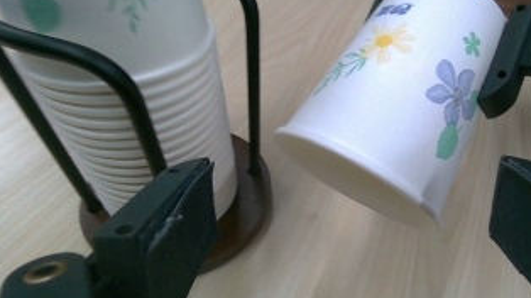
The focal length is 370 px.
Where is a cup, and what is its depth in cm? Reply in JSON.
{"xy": [376, 134], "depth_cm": 10.8}
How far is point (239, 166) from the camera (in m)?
0.231
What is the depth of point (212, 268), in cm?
19.3
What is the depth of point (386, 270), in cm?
20.6
